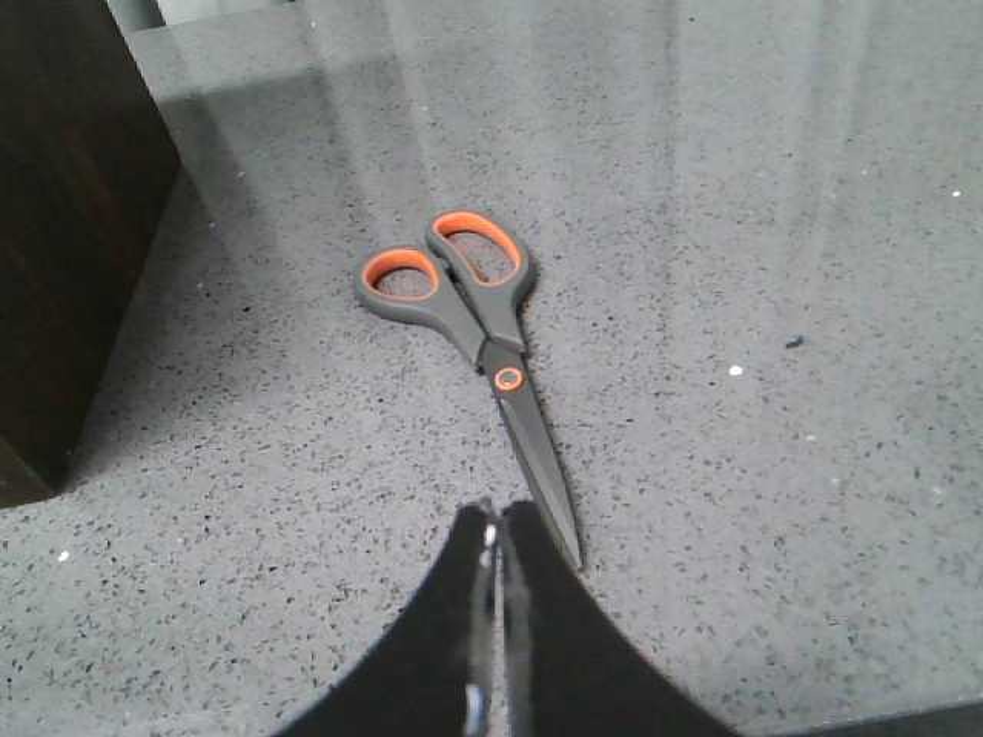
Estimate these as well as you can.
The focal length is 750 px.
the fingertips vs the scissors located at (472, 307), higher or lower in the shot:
lower
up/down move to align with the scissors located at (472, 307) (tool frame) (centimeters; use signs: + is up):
-2.6
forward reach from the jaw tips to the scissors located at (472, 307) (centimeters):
21.6
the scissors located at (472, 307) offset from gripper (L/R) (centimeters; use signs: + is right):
-0.8
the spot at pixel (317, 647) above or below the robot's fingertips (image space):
below
